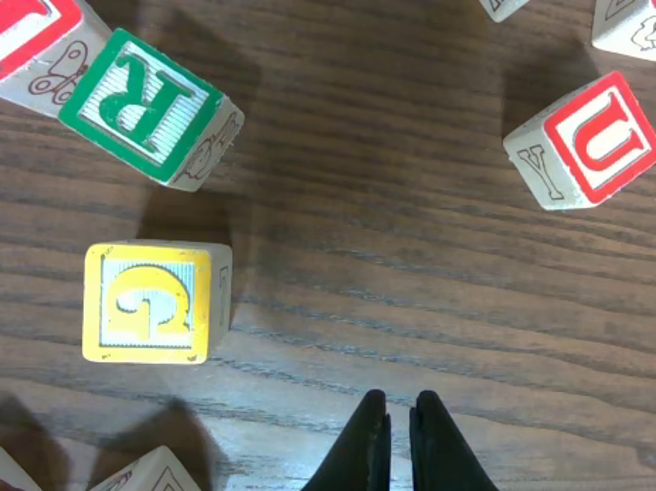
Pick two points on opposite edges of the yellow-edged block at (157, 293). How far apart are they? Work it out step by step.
Actual size: about 3.2 cm
Edge pixels: (155, 363), (159, 241)
Size in the image = sqrt((159 - 155)^2 + (363 - 241)^2) = 122 px
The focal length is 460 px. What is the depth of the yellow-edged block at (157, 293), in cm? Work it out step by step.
Distance from the camera = focal length * actual size / size in the image = 460 * 3.2 / 122 = 12.1 cm
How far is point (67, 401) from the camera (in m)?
0.143
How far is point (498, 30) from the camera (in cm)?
15.7
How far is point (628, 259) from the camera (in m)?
0.171
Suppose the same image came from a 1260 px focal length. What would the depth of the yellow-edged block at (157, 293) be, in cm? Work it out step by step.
Distance from the camera = focal length * actual size / size in the image = 1260 * 3.2 / 122 = 33.0 cm
